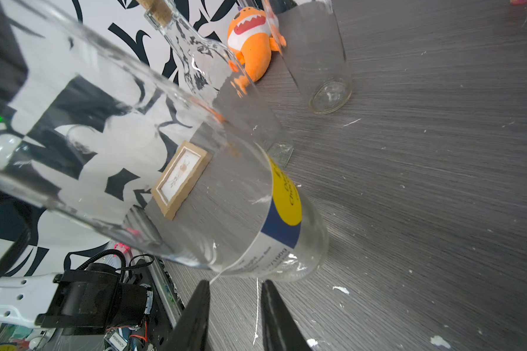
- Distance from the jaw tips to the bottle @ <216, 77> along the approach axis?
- 18 centimetres
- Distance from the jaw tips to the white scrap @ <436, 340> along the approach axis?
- 3 centimetres
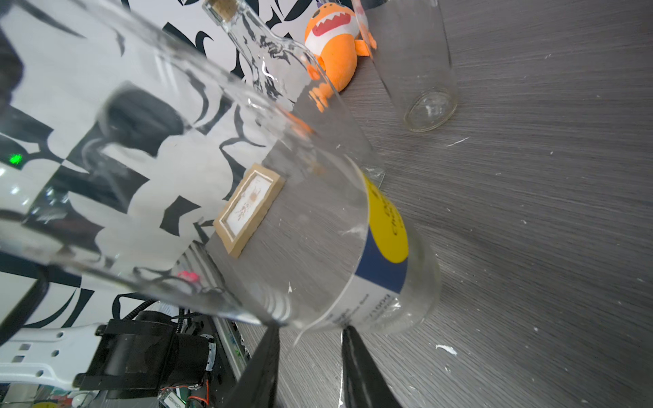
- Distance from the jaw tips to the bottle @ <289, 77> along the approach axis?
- 16 centimetres
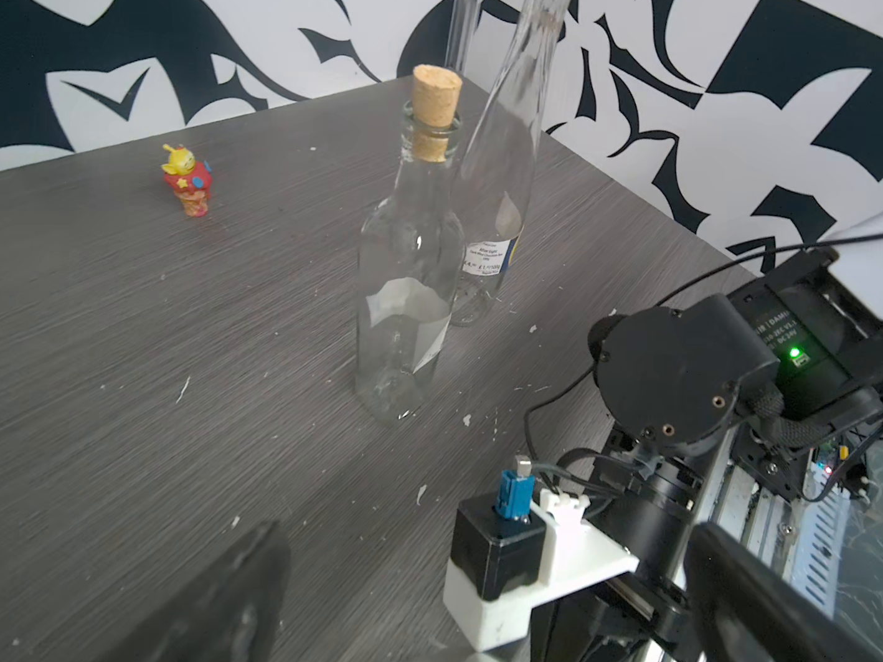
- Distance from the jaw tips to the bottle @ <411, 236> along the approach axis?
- 16 centimetres
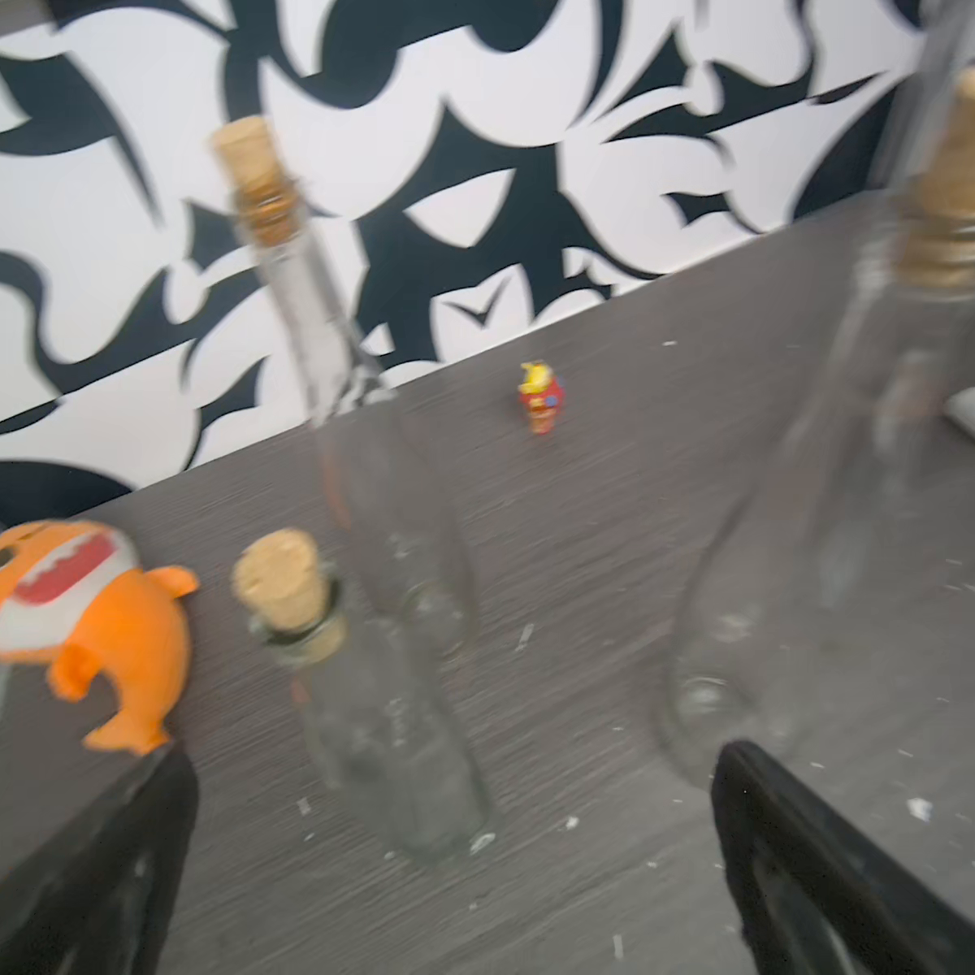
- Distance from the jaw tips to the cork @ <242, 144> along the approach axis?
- 16 centimetres
